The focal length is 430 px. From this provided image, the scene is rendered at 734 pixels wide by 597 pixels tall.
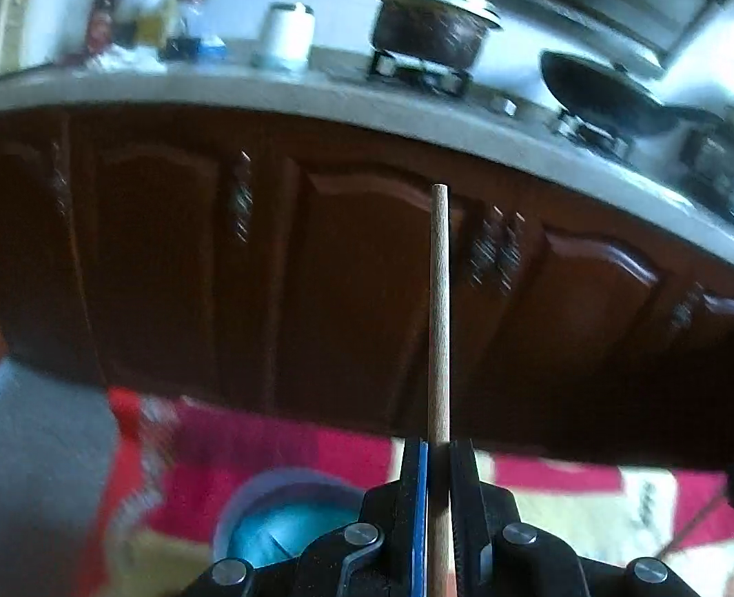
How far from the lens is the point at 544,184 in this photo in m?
0.596

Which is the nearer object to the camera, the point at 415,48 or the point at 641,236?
the point at 641,236

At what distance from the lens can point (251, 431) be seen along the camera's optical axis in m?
0.354

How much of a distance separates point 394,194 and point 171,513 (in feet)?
1.696

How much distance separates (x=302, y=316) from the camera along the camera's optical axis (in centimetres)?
77.6

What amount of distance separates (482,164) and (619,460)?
88.6cm

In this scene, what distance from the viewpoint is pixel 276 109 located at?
56.1cm

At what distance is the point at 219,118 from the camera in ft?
1.920

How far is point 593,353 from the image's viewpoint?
0.760 m

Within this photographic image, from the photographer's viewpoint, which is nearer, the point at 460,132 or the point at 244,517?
the point at 244,517

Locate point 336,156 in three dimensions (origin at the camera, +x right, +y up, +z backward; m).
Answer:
(-0.050, 0.211, -0.611)

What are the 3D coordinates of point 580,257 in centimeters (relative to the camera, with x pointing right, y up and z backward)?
(35.8, 7.8, -65.6)

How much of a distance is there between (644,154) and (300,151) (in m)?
1.043

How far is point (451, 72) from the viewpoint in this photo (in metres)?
0.784

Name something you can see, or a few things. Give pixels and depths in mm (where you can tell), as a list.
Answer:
- brown chopstick (439,315)
- teal bowl (265,539): 224 mm

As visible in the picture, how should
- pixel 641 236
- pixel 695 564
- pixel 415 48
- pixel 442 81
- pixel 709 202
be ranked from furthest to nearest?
pixel 709 202
pixel 442 81
pixel 415 48
pixel 641 236
pixel 695 564

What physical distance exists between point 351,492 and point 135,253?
686 millimetres

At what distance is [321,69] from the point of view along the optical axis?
0.728 m
